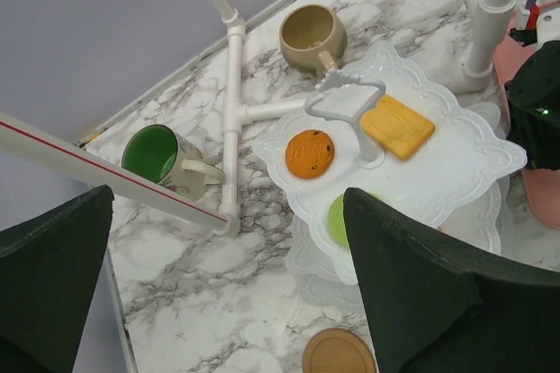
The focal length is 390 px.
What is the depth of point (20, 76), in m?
0.660
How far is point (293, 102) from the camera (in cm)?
61.7
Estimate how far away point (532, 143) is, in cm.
39.5
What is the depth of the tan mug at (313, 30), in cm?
59.6
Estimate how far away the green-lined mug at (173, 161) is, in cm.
61.8
